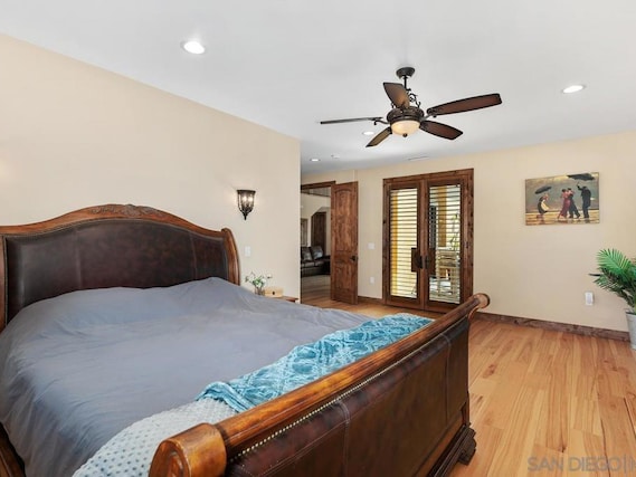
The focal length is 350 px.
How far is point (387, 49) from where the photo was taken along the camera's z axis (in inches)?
97.2

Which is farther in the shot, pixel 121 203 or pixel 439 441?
pixel 121 203

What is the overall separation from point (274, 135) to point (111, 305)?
2772 millimetres

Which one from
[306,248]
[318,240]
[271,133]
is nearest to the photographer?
[271,133]

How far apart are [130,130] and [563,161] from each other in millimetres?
5176

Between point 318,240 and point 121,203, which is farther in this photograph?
point 318,240

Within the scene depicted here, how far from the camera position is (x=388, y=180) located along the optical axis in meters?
6.37

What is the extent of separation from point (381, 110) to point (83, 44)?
8.46ft

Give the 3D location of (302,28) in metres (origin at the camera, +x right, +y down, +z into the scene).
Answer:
(-0.10, -1.34, 2.23)

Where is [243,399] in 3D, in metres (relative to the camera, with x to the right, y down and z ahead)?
(-0.24, 0.52, 1.12)

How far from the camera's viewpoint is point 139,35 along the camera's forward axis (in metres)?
2.31

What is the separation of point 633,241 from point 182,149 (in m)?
5.27

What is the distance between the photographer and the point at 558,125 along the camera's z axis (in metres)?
4.09

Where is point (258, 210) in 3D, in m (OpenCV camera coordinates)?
(-0.70, -0.33, 4.09)

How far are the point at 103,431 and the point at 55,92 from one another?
2560 millimetres

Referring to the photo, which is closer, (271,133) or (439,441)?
(439,441)

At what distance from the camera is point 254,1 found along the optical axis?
1.99 meters

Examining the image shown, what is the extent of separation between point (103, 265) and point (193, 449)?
249cm

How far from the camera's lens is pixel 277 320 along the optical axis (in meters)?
2.43

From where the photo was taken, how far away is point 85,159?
8.78 feet

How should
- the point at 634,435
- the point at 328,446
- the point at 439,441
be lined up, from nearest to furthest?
the point at 328,446
the point at 439,441
the point at 634,435

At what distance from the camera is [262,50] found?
2.49 m

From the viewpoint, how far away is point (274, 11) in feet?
6.79
